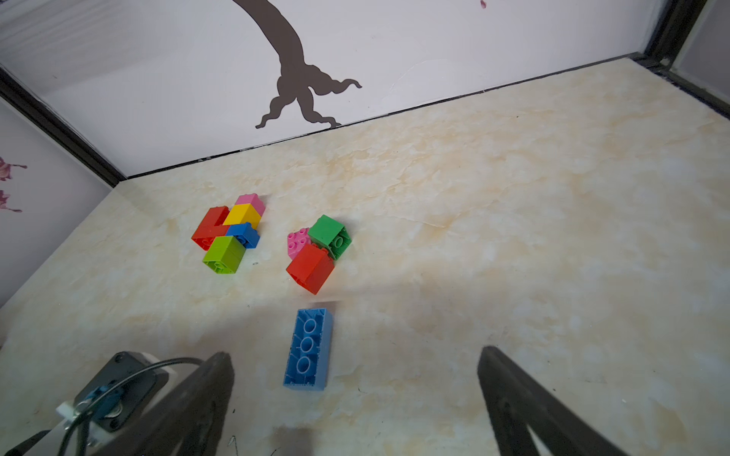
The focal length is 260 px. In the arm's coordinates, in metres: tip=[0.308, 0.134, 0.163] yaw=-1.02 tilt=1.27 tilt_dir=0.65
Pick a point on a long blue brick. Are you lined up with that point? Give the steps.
Long blue brick: at (308, 349)
Where the gripper would land if lowered vertically: (417, 434)
Gap right in the picture ≈ -0.094 m
Gap up in the picture ≈ 0.063 m
Picture right, in the arm's axes = (cos(yaw), sin(yaw)) = (cos(-1.02), sin(-1.02)) = (0.523, -0.852)
Picture up, in the arm's axes = (-sin(yaw), cos(yaw)) = (0.852, 0.523)
Move = gap right * picture right + gap up * picture up = -0.094 * (0.523, -0.852) + 0.063 * (0.852, 0.523) = (0.005, 0.113) m
Target = tip + move = (0.308, 0.134) + (0.005, 0.113) = (0.313, 0.247) m
Length of the move = sqrt(0.005^2 + 0.113^2) = 0.113 m
Lined up (within 0.02 m)? 0.113 >= 0.02, so no
